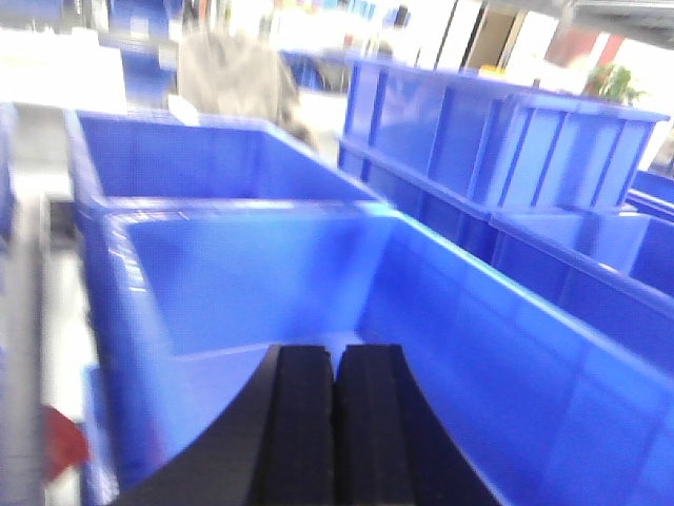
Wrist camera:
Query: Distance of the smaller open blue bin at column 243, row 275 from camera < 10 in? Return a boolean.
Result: False
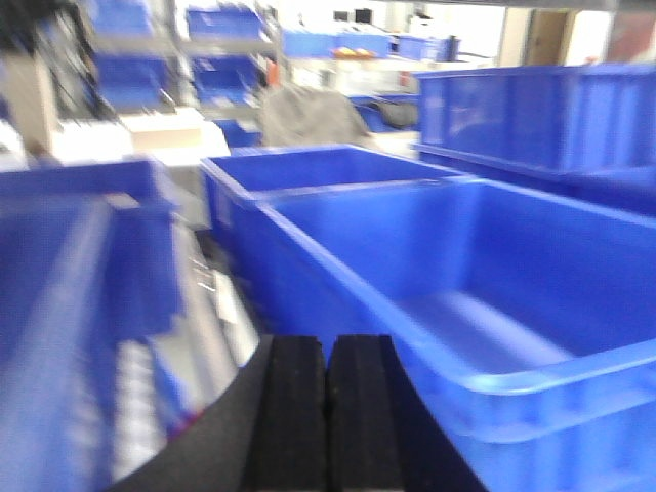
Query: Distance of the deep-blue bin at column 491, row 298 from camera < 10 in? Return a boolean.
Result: False
